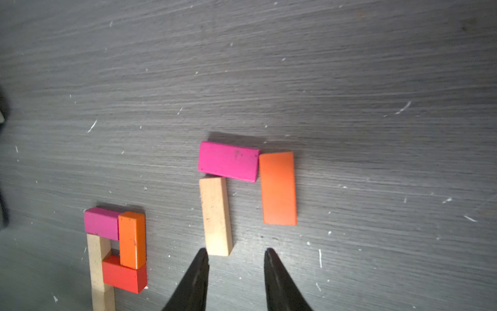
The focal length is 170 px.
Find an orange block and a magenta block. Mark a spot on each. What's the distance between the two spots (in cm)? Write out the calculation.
Orange block: pixel (277, 170), depth ≈ 15.1 cm
Magenta block: pixel (223, 160), depth ≈ 16.6 cm
Difference across the image ≈ 4.9 cm
Depth difference = 16.6 - 15.1 = 1.5 cm
Total distance = √(difference across the image² + depth difference²) = √(4.9² + 1.5²) = 5.1 cm
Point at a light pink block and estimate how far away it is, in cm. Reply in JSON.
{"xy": [101, 218], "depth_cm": 22.2}
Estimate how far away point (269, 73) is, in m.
0.162
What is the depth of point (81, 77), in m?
0.234
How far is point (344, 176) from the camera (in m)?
0.150
